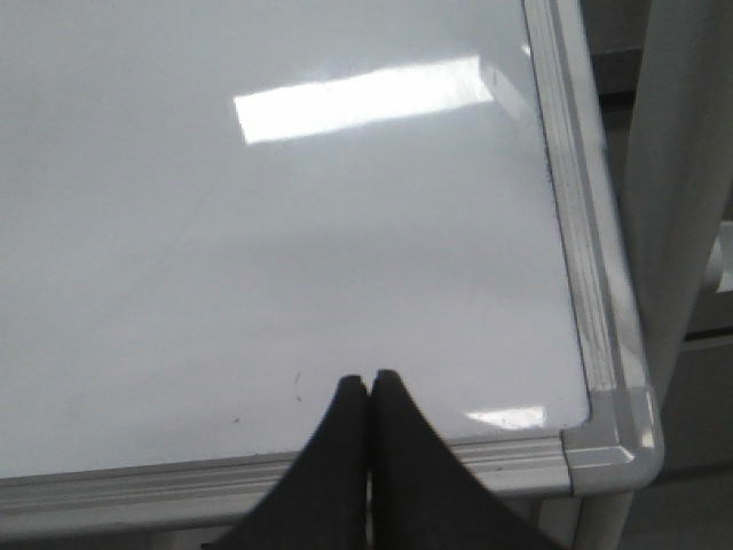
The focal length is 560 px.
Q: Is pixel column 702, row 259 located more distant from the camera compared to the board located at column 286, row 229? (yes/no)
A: No.
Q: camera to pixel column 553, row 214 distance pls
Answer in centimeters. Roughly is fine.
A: Approx. 20cm.
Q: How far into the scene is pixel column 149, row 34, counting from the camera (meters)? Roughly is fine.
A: Approx. 0.22m.
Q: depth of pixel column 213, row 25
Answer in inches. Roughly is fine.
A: Approx. 9in.
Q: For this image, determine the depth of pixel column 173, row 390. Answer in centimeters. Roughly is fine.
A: Approx. 20cm.
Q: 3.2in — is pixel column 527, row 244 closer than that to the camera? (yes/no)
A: No.
